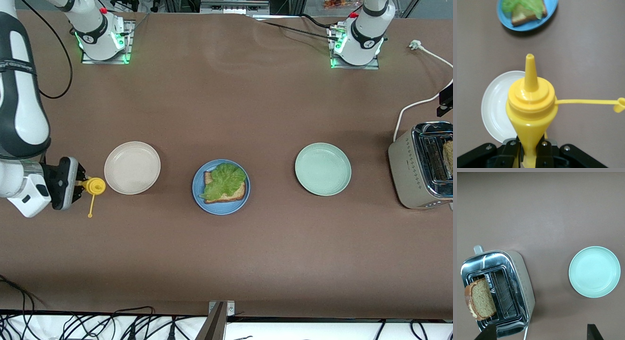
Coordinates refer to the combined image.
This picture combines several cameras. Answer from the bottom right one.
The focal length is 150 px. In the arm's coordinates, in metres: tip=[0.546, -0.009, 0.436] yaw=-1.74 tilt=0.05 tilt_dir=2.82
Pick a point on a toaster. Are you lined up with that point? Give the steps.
Toaster: pixel (525, 287)
Where the gripper would land: (550, 269)
Error right in the picture ≈ -0.075 m
Error up in the picture ≈ -0.035 m
Picture right, in the arm's axes = (cos(yaw), sin(yaw)) = (cos(-1.74), sin(-1.74)) = (-0.168, -0.986)
Picture up, in the arm's axes = (-sin(yaw), cos(yaw)) = (0.986, -0.168)
Move = error right × picture right + error up × picture up = -0.075 × (-0.168, -0.986) + (-0.035) × (0.986, -0.168) = (-0.022, 0.080) m
New position = tip + move = (0.546, -0.009) + (-0.022, 0.080) = (0.524, 0.071) m
Distance to move = √((-0.022)² + 0.080²) = 0.083 m
Lined up (within 0.02 m)? 0.083 ≥ 0.02, so no
